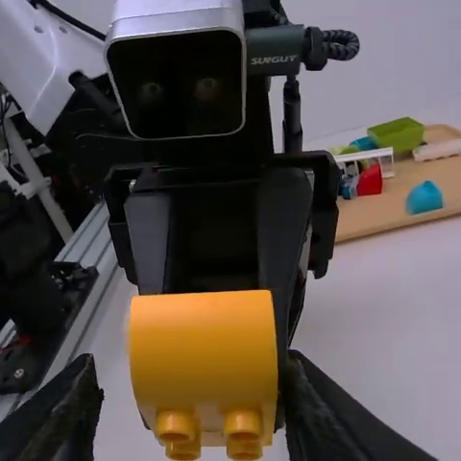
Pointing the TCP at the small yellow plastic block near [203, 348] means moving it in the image up.
